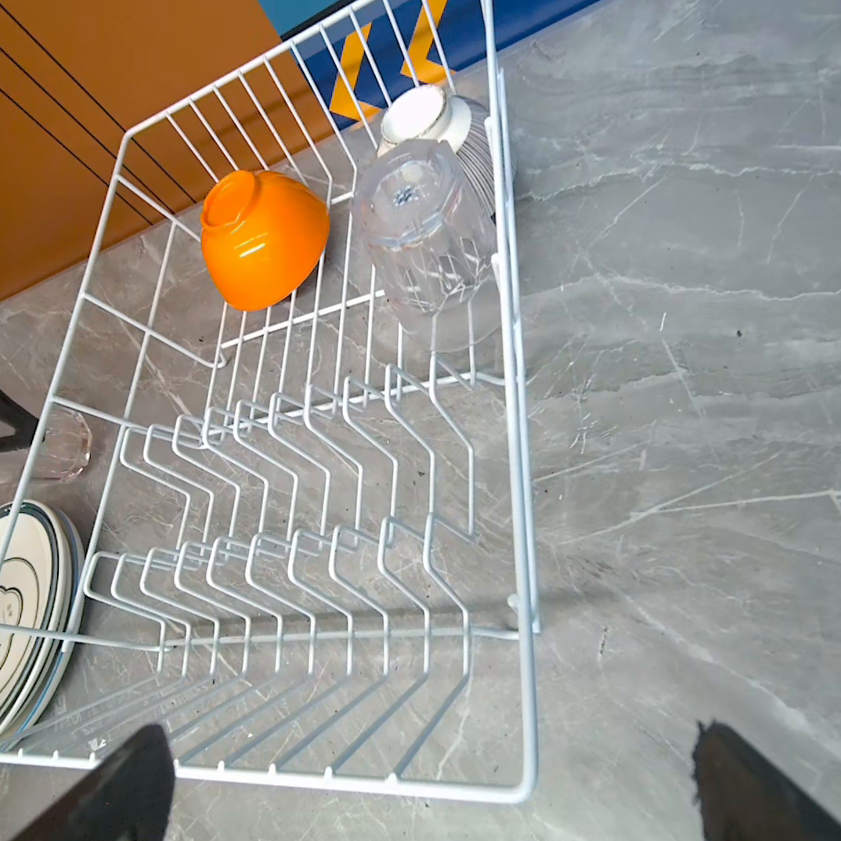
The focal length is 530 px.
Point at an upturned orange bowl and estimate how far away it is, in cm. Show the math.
Pixel: (263, 240)
Edge pixels: (200, 241), (326, 241)
Size in the image = 326 - 200 = 126 px
Real size ≈ 9.8 cm
Distance = focal length · real size / size in the image = 530 · 9.8 / 126 = 41.2 cm
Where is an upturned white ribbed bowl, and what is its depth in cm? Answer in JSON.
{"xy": [427, 118], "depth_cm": 34.4}
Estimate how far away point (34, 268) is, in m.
0.722
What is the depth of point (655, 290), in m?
0.327
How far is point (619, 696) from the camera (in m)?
0.261
